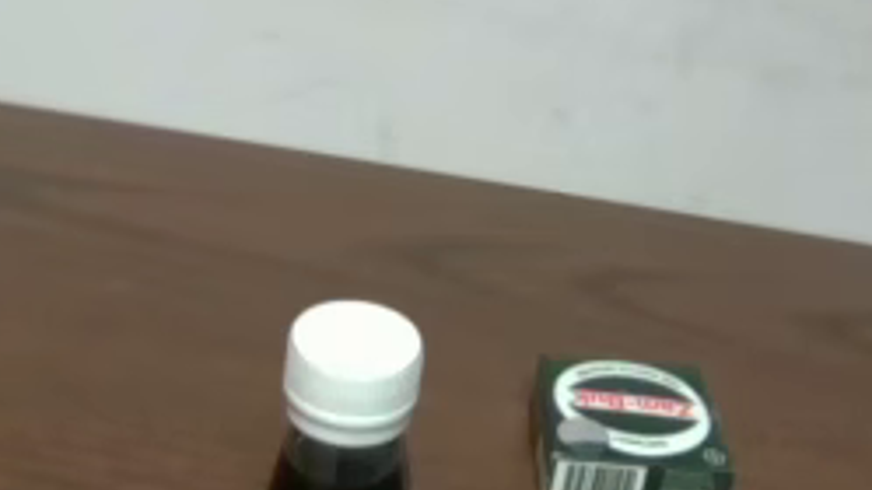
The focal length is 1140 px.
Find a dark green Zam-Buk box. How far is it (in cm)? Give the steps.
Position in the image: (632, 449)
Endpoints: (539, 430), (724, 446)
Size in pixels = sqrt((724 - 539)^2 + (446 - 430)^2) = 186 px
True size: about 6.4 cm
Distance from the camera = focal length * true size / size in pixels = 1140 * 6.4 / 186 = 39.2 cm
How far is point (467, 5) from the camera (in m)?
0.57
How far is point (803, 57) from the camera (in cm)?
57.1
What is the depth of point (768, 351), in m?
0.51
